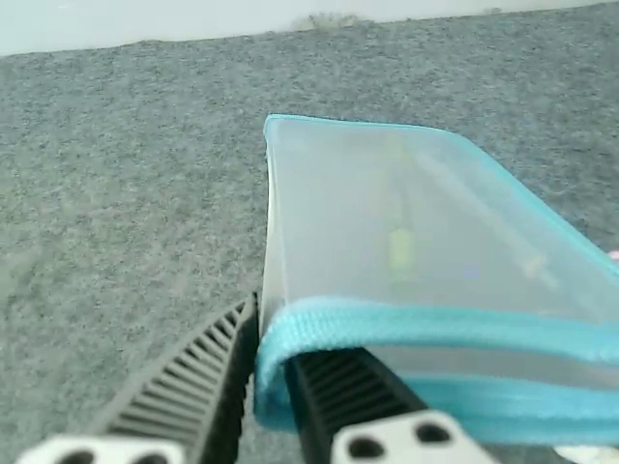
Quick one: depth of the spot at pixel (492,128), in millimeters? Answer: 292 millimeters.
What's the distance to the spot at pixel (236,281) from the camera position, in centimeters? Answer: 22.6 centimeters.
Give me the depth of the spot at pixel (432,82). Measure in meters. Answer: 0.326 meters.
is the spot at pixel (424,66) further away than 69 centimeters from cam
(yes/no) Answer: No.
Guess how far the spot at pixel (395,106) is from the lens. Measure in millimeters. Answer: 311 millimeters.
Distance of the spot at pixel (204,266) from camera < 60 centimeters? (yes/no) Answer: Yes.
